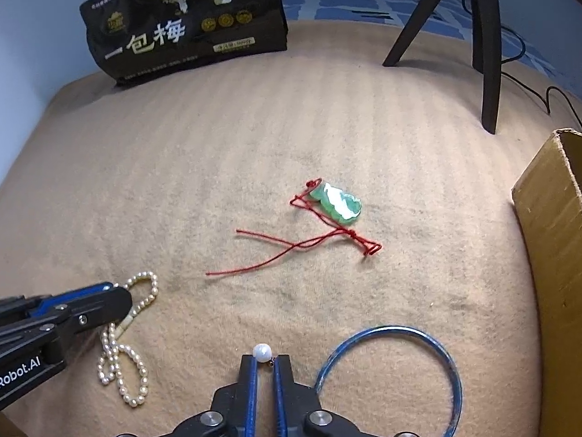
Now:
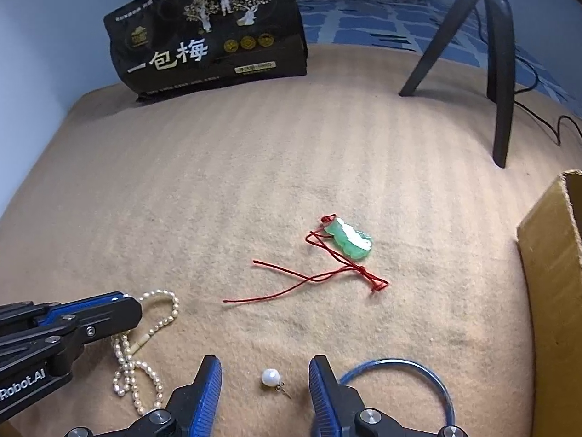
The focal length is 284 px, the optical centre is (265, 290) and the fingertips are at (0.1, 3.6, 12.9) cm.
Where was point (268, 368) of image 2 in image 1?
[258, 343]
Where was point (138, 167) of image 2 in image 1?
[117, 148]
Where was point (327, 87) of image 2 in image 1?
[309, 60]
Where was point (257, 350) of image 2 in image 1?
[244, 324]
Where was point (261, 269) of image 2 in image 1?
[245, 239]
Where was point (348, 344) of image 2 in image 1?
[341, 313]
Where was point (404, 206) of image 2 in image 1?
[393, 169]
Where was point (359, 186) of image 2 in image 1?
[344, 151]
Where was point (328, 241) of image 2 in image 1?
[315, 206]
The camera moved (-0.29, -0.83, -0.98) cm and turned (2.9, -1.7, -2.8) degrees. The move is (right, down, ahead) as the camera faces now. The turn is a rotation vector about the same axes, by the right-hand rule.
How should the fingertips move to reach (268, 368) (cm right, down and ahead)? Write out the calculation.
Same point in image 1: (258, 343)
Lens distortion: too large to triangulate
Depth by eye ≈ 13.8 cm
Right of the camera = (x − centre x) × depth ÷ focal length = (268 − 265) × 13.8 ÷ 284 = 0.1 cm
Down from the camera = (y − centre y) × depth ÷ focal length = (368 − 290) × 13.8 ÷ 284 = 3.8 cm
From the fingertips = (right, down, depth) − fingertips = (0.1, 3.8, 13.8) − (0.1, 3.6, 12.9) = (0.0, 0.2, 0.9) cm
Between the fingers? maybe
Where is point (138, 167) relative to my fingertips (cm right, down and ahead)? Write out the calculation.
Same point in image 1: (117, 148)
Lens distortion: too large to triangulate
Depth by eye ≈ 23.5 cm
Right of the camera ≈ -12.2 cm
Down from the camera ≈ -11.8 cm
From the fingertips = (right, down, depth) − fingertips = (-12.2, -11.8, 23.5) − (0.1, 3.6, 12.9) = (-12.3, -15.4, 10.6) cm
Between the fingers? no
